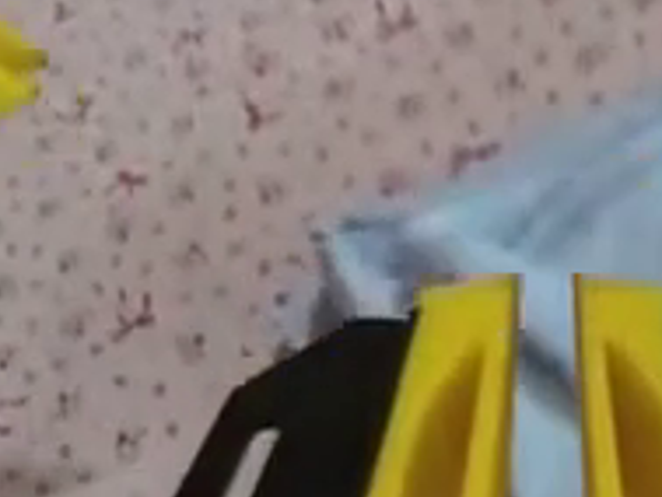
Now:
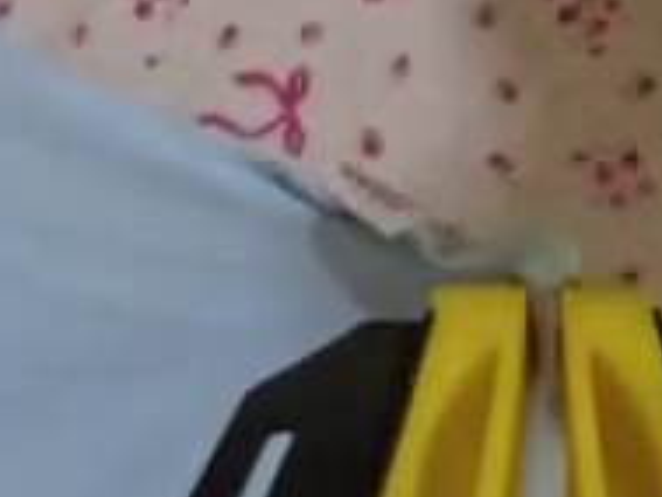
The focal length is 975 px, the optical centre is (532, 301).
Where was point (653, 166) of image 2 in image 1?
out of view
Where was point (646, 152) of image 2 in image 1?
out of view
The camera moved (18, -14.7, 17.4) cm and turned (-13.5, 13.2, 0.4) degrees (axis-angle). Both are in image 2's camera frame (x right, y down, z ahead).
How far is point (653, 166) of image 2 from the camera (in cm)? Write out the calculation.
In image 1: out of view, so can't triangulate
Estimated depth ≈ 24.0 cm
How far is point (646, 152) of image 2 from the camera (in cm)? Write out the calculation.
In image 1: out of view, so can't triangulate
Estimated depth ≈ 24.1 cm
